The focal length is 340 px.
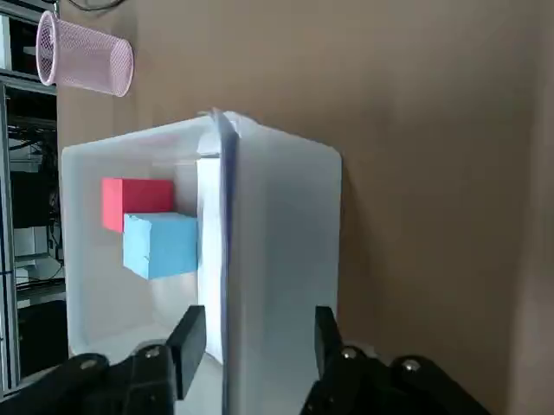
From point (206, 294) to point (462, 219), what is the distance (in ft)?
0.885

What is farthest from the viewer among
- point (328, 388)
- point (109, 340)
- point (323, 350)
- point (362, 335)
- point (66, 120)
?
point (66, 120)

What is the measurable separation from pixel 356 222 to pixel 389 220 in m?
0.026

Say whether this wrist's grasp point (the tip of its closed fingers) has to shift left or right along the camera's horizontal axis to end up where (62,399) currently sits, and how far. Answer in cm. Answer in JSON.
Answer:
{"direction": "left", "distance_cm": 4.8}

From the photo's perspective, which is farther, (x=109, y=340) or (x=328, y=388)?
(x=109, y=340)

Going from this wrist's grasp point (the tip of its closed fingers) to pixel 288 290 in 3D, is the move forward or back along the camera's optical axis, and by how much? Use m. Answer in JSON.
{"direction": "forward", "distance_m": 0.048}

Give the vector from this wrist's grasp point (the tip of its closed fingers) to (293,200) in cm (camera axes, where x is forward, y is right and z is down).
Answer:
(4.6, 1.7, -5.8)

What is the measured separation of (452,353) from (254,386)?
11.9 centimetres

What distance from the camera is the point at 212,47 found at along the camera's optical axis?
0.346 meters

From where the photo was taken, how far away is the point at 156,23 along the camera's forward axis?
0.425 metres

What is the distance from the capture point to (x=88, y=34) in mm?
432

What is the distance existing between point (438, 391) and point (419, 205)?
14.0 centimetres

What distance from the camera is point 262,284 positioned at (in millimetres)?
185

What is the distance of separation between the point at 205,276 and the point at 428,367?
0.298m

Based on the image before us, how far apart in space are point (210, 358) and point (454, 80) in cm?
34.1

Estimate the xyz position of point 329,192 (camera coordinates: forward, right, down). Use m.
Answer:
(0.232, 0.035, -0.014)

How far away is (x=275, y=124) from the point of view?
289 millimetres

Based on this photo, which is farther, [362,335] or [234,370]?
[362,335]

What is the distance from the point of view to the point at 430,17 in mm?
198

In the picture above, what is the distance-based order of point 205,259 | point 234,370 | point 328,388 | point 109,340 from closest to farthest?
point 328,388 < point 234,370 < point 205,259 < point 109,340

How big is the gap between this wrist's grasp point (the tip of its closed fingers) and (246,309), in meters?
0.021

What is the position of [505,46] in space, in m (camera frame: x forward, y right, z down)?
(0.174, 0.118, -0.087)

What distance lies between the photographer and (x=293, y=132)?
10.85 inches

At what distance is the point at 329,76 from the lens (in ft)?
0.819

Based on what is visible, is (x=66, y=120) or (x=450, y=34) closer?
(x=450, y=34)

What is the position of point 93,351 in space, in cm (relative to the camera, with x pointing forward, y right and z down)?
(39.2, -21.7, 16.4)

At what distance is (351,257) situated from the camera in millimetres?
244
